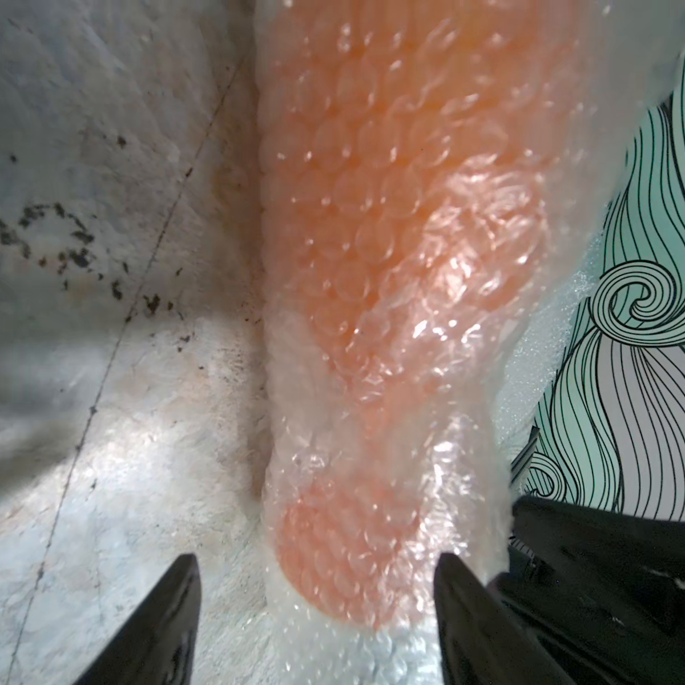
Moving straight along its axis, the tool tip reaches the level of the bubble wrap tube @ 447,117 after 0.034 m.
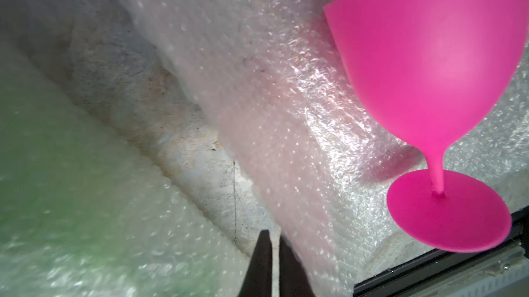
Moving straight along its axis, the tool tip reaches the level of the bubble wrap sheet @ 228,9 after 0.080 m.
